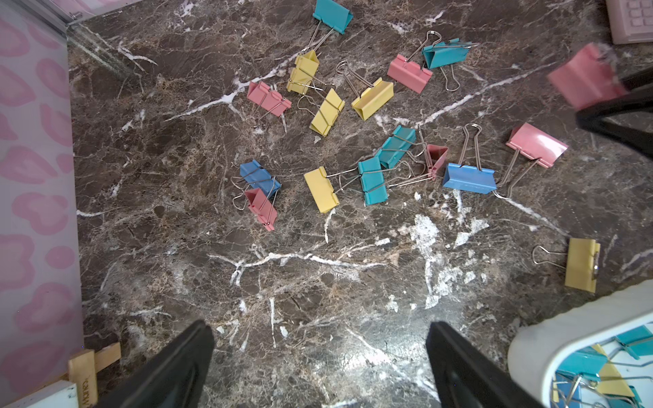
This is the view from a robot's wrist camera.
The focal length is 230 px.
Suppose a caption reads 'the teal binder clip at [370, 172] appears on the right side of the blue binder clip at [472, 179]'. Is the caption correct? no
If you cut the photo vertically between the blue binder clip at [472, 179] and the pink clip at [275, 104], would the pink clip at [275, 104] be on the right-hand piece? no
